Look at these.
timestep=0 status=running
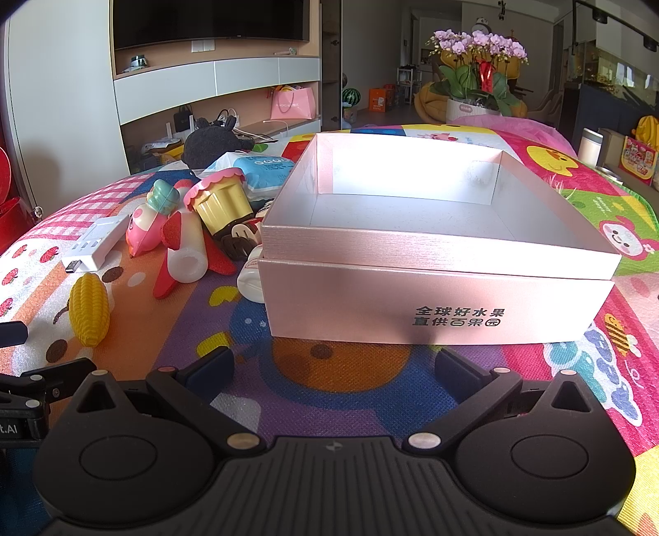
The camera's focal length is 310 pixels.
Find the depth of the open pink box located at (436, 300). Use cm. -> It's roughly 13.8 cm from the lens.
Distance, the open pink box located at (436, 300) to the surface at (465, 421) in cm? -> Straight line: 8.2 cm.
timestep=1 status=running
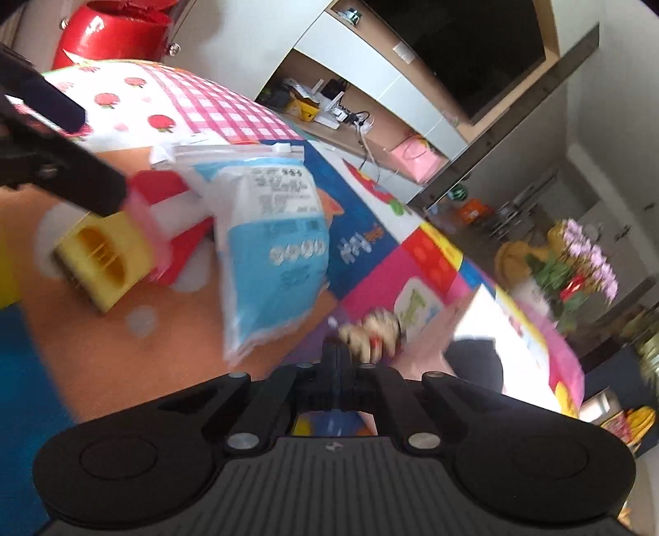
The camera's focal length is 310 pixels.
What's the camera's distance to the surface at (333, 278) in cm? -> That's 25.5 cm.
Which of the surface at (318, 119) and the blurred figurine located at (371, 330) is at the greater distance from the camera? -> Probably the surface at (318, 119).
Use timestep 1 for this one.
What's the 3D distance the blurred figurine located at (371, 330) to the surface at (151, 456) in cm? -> Just about 16.3 cm.
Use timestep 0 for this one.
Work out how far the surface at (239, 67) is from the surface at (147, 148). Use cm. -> About 64.9 cm, straight-line.
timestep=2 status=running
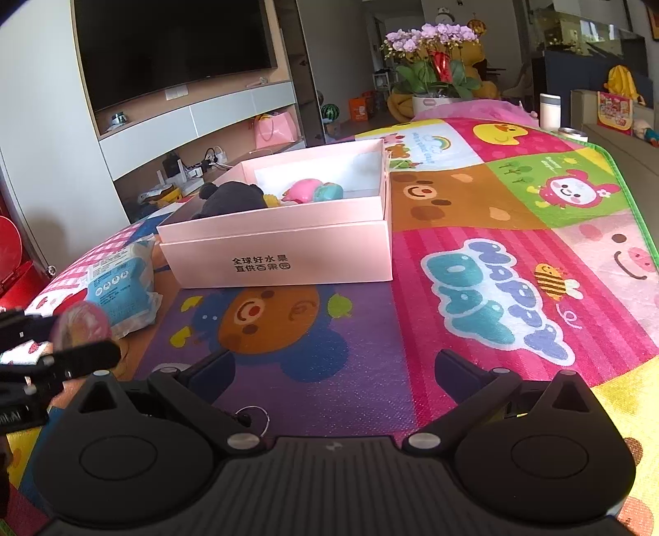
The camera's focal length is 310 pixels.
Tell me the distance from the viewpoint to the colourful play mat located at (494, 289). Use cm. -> Depth: 20.1 cm.
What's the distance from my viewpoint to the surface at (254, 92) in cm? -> The depth is 171.7 cm.
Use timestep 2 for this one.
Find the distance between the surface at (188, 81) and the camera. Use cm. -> Its depth is about 134.2 cm.
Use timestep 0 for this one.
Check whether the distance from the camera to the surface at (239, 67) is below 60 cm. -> no
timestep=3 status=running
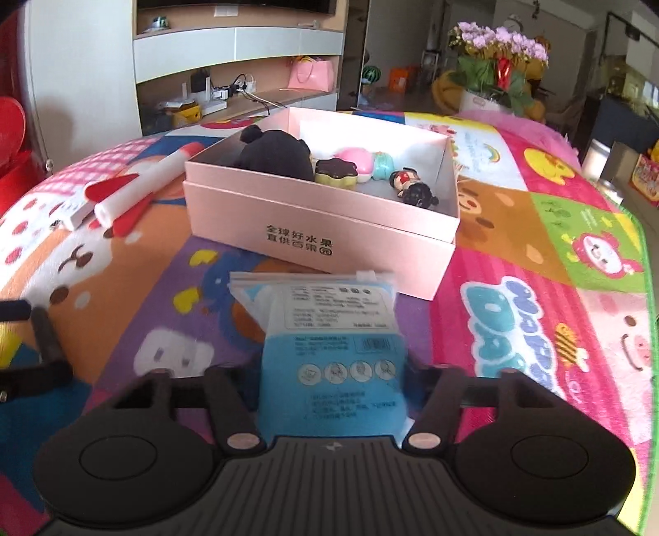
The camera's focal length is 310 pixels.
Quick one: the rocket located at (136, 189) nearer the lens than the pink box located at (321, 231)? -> no
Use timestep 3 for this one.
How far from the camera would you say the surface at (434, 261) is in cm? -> It's about 18.6 cm away.
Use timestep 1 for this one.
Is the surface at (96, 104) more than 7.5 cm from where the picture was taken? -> yes
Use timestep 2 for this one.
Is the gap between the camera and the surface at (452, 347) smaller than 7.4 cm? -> no
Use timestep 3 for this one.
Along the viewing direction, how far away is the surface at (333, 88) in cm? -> It's about 204.1 cm away.
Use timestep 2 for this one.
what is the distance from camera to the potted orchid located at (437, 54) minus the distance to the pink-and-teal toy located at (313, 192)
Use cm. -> by 56.6 cm
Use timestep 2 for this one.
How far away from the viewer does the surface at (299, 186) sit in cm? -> Somewhere near 35.1 cm.
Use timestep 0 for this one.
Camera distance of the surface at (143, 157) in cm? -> Maybe 112.4 cm.
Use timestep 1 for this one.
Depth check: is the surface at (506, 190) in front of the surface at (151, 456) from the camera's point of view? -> no
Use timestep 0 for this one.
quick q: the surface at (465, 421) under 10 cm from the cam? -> yes
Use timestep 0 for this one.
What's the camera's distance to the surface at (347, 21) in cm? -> Maybe 255.3 cm.
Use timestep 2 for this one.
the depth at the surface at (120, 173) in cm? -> The surface at (120, 173) sits about 102.6 cm away.
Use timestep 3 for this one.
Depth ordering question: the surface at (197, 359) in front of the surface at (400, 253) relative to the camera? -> yes
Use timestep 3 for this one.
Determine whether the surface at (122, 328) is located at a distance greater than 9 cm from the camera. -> yes
